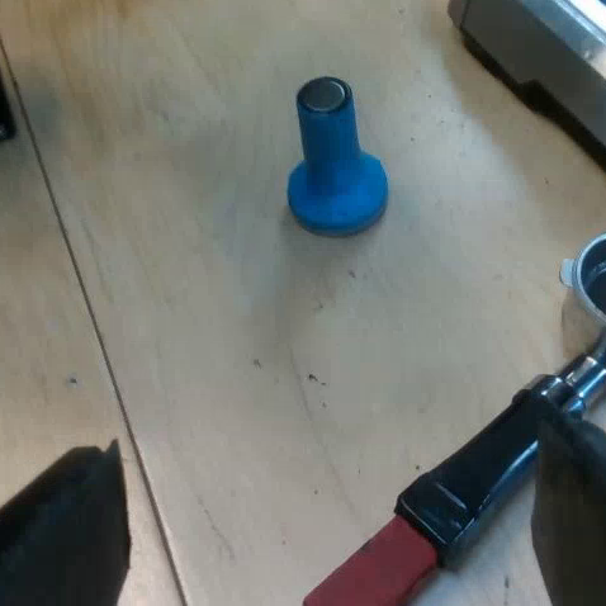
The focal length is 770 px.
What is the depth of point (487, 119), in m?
0.41
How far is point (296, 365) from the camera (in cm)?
34.5
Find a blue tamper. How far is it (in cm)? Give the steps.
Location: (337, 186)
Endpoints: (337, 79), (337, 235)
Size in the image = 235 - 79 = 156 px
Actual size ~ 7.4 cm
Depth = focal length * actual size / size in the image = 770 * 7.4 / 156 = 36.5 cm
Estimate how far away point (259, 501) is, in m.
0.31
